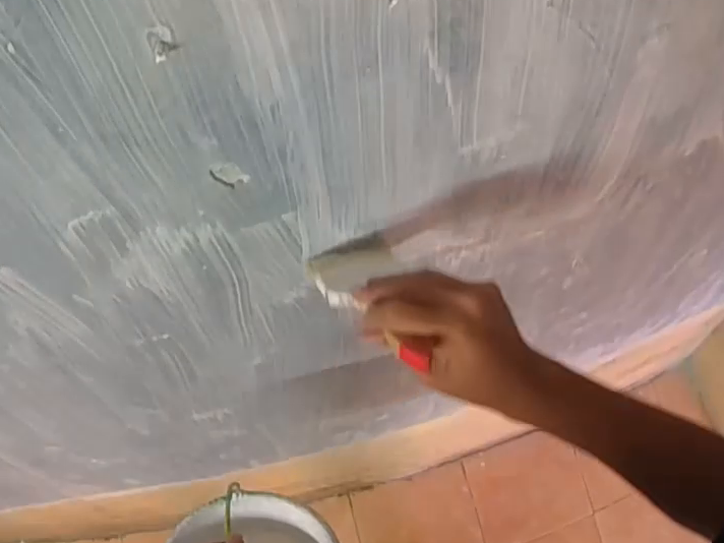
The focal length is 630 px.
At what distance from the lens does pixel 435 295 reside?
42.7 centimetres

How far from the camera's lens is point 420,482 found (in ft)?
5.21

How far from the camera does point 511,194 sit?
57.6 cm

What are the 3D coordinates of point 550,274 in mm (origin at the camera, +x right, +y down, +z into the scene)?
(238, 10, 760)

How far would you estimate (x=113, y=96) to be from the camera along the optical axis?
1.092 ft

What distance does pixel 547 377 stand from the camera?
42.2 cm

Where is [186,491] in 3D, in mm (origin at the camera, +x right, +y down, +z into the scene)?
(-325, 453, 1180)

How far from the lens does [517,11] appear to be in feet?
1.25

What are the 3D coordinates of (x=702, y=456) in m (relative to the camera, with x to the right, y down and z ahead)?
(0.278, 0.150, 0.428)

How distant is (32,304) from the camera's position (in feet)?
1.59

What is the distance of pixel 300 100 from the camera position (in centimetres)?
38.8

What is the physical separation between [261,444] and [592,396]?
0.72 metres

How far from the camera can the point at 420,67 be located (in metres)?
0.40
